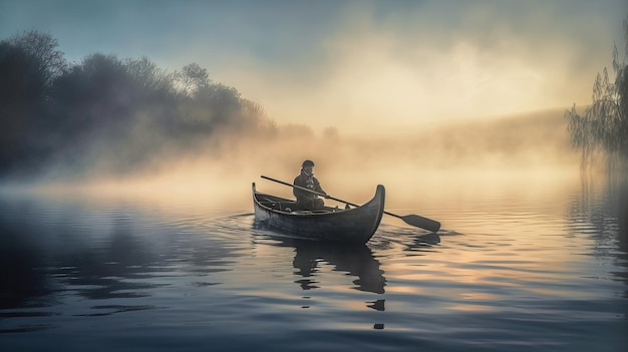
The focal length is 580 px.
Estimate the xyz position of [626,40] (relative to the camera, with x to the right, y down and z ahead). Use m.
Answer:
(19.20, -8.32, 35.62)

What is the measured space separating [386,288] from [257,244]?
6.43 meters

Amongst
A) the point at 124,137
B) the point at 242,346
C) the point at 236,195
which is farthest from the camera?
the point at 124,137

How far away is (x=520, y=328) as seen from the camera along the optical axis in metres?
6.57

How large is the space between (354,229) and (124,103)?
5561 centimetres

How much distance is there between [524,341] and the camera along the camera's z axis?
606 cm

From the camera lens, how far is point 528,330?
6.49 metres

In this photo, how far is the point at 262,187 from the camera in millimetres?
63375

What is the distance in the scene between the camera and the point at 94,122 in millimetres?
62500

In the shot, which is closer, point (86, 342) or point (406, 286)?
point (86, 342)

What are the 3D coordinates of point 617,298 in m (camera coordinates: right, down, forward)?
(4.30, 1.73, 8.22)

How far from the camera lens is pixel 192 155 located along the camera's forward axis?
79.2 metres

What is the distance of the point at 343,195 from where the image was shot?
40781mm

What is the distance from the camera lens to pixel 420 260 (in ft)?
39.0

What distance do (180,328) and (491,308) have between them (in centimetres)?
396

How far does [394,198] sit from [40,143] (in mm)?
39026

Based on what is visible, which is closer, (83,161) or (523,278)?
(523,278)

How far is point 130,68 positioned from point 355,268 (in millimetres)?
60781

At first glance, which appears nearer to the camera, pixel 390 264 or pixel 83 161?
pixel 390 264

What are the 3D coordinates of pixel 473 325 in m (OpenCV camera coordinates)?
(1.84, 1.73, 6.71)

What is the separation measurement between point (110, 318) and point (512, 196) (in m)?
34.6

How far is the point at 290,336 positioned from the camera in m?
6.38

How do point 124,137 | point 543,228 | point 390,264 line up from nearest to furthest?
point 390,264
point 543,228
point 124,137
